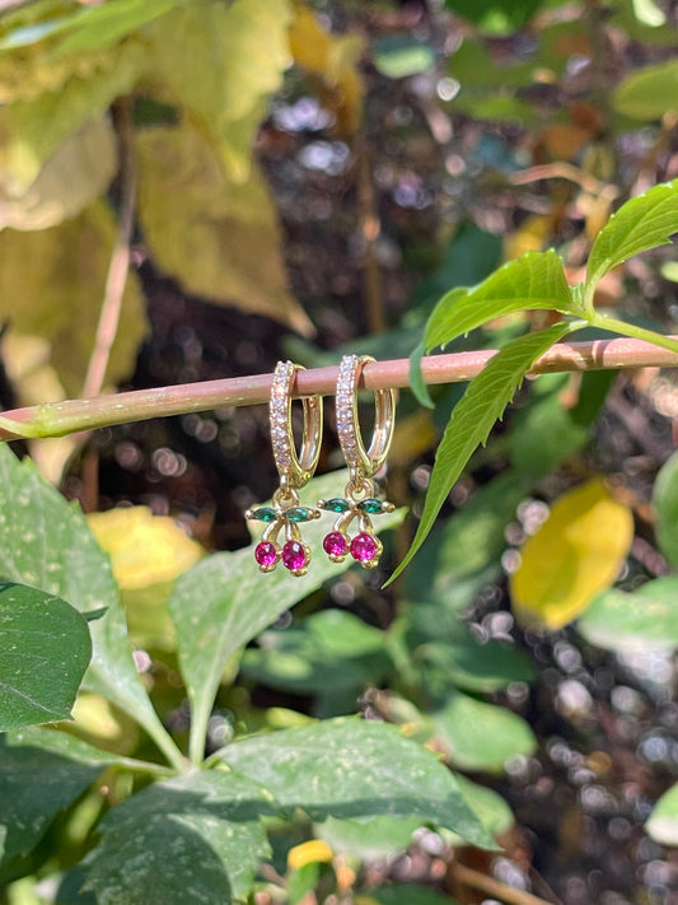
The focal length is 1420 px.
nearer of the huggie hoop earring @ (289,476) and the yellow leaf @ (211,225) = The huggie hoop earring
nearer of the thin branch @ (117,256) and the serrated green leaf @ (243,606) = The serrated green leaf
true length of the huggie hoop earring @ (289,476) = 0.9 inches
